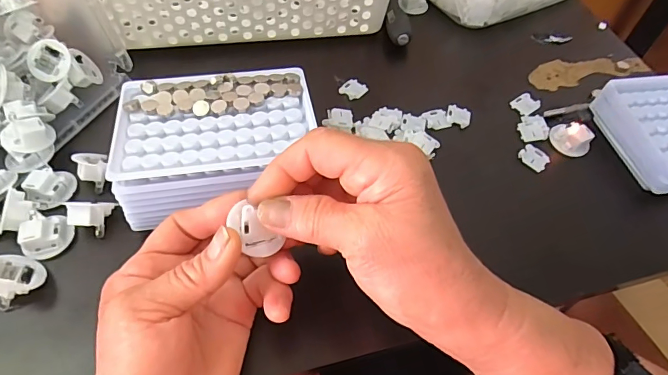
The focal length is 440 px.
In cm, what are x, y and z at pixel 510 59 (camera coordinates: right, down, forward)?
(17.7, -12.9, 44.4)

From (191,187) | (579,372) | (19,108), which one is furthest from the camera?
(19,108)

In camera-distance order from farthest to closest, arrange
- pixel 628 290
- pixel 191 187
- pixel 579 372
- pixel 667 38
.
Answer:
pixel 667 38 > pixel 628 290 > pixel 191 187 > pixel 579 372

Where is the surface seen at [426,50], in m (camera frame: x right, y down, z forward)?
(0.096, -0.142, 0.458)

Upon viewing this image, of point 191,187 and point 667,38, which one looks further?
point 667,38

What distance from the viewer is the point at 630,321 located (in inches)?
18.11

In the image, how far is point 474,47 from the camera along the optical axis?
0.462 m

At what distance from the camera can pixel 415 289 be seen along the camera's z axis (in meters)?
0.193

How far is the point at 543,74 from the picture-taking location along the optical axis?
42.7 cm

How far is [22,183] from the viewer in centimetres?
30.7

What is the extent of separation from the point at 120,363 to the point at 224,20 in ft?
0.988

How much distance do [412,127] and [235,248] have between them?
0.206m

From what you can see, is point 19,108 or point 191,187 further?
point 19,108

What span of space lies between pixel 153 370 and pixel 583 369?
0.201 m

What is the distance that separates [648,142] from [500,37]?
19.2cm

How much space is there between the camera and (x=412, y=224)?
189mm

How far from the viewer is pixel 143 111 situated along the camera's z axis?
0.992ft

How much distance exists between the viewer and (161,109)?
302mm

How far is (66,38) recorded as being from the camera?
1.236 ft

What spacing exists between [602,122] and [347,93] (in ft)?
0.724

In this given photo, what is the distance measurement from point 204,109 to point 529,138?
26.4cm

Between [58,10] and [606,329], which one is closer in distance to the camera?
[58,10]

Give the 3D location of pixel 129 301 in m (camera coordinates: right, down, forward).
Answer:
(-0.096, 0.054, 0.208)
